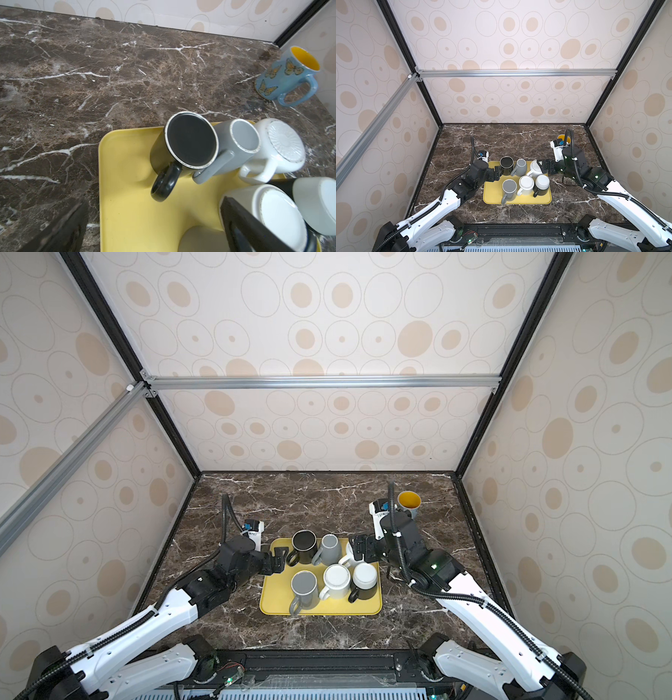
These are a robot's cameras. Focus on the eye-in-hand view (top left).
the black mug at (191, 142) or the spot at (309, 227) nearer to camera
the black mug at (191, 142)
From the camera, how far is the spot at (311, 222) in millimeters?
about 222 millimetres
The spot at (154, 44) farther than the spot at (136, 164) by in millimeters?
about 169 millimetres
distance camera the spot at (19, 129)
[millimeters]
about 216 millimetres
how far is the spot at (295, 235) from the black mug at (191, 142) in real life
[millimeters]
about 177 millimetres
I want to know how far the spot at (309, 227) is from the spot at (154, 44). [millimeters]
about 483 millimetres
